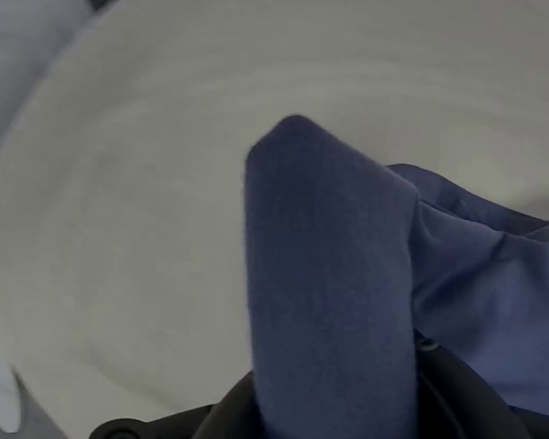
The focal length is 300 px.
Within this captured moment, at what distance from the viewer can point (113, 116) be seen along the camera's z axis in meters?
0.24

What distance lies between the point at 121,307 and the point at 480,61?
32.9 cm

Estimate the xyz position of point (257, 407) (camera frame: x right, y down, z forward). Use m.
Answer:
(-0.007, 0.050, 0.071)

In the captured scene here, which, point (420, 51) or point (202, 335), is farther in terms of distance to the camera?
point (420, 51)

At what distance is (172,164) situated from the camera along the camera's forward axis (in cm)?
20.3

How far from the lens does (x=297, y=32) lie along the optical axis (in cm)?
22.8

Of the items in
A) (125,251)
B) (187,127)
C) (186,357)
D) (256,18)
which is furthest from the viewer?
(256,18)

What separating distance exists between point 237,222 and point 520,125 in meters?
0.21

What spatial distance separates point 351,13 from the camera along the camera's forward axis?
227 mm

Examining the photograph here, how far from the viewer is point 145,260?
18.3 cm

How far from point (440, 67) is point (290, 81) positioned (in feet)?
0.40

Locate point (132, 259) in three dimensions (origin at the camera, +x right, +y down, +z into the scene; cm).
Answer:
(-9.4, 2.6, 18.5)

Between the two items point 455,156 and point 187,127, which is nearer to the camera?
point 455,156

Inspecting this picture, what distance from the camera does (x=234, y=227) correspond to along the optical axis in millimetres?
177

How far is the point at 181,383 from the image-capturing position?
15.3 cm

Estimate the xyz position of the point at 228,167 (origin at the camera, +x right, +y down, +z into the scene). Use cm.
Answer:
(-3.1, -3.3, 19.2)

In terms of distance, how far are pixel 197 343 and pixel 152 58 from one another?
0.26 meters

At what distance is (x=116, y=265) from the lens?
0.613 ft

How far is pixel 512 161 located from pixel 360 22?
0.18m

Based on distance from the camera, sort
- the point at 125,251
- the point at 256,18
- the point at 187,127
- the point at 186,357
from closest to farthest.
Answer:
the point at 186,357 < the point at 125,251 < the point at 187,127 < the point at 256,18

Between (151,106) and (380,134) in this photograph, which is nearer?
(380,134)

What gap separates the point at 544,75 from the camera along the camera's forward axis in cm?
16.5

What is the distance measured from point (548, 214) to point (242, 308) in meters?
0.20
